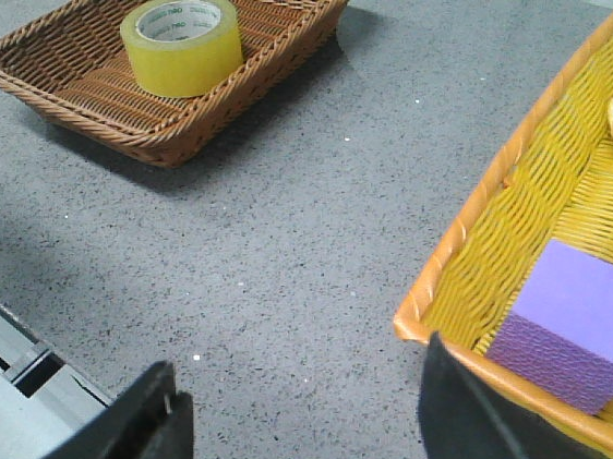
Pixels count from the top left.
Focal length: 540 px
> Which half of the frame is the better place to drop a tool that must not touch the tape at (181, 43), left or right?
Right
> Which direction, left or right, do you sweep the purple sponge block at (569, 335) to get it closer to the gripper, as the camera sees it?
Left
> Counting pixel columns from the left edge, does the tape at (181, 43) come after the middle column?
No
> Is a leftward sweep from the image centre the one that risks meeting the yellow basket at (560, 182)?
No
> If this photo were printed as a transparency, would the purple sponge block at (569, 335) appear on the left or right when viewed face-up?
Right
